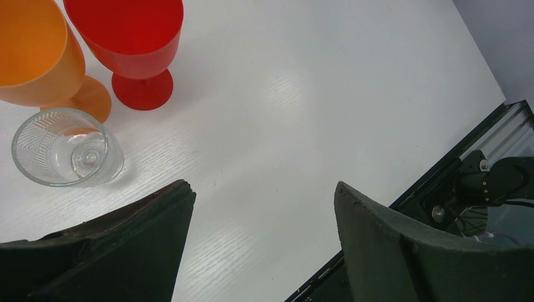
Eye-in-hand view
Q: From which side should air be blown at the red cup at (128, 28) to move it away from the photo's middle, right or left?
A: right
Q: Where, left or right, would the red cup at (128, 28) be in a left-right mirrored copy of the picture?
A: right
